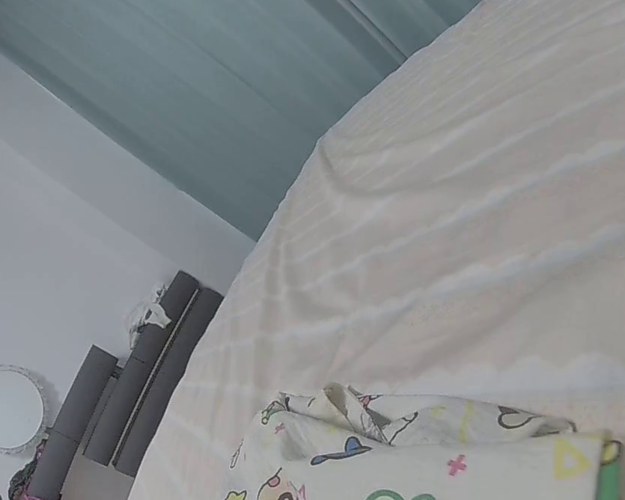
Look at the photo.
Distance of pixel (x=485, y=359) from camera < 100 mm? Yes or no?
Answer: no
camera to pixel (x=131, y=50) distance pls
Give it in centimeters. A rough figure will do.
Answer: 187
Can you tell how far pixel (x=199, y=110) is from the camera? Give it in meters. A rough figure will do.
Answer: 2.00
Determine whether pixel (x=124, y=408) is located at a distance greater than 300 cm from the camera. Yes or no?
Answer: no
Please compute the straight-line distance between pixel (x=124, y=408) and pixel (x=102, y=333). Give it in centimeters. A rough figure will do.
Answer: 46
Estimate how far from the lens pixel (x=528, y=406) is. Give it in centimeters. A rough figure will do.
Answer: 14
